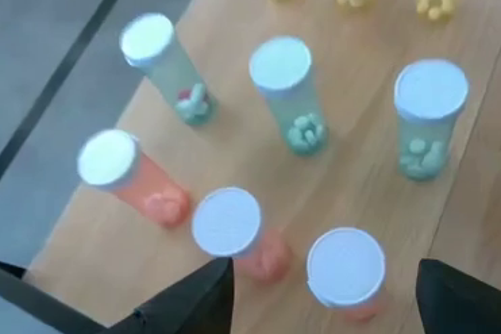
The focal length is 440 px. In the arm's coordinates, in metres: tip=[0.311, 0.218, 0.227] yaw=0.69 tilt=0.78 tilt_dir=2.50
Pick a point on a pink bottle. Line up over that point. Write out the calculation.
Pink bottle: pixel (119, 171)
Going straight down, the gripper lands at: (350, 304)
Error right in the image ≈ -0.093 m
Error up in the image ≈ 0.057 m
Image right, in the arm's axes = (cos(yaw), sin(yaw)) = (cos(0.69), sin(0.69)) = (0.771, 0.637)
Image up, in the arm's axes = (-sin(yaw), cos(yaw)) = (-0.637, 0.771)
Move = error right × image right + error up × image up = -0.093 × (0.771, 0.637) + 0.057 × (-0.637, 0.771) = (-0.108, -0.015) m
Target = tip + move = (0.311, 0.218) + (-0.108, -0.015) = (0.203, 0.203) m
Distance to move = √((-0.108)² + (-0.015)²) = 0.109 m
Lined up before moving (within 0.02 m)? 0.109 ≥ 0.02, so no
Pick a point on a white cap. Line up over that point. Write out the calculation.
White cap: pixel (347, 256)
Going straight down, the gripper lands at: (350, 304)
Error right in the image ≈ -0.001 m
Error up in the image ≈ 0.016 m
Image right, in the arm's axes = (cos(yaw), sin(yaw)) = (cos(0.69), sin(0.69)) = (0.771, 0.637)
Image up, in the arm's axes = (-sin(yaw), cos(yaw)) = (-0.637, 0.771)
Move = error right × image right + error up × image up = -0.001 × (0.771, 0.637) + 0.016 × (-0.637, 0.771) = (-0.011, 0.012) m
Target = tip + move = (0.311, 0.218) + (-0.011, 0.012) = (0.300, 0.230) m
Distance to move = √((-0.011)² + 0.012²) = 0.016 m
Lined up before moving (within 0.02 m)? 0.016 < 0.02, so yes
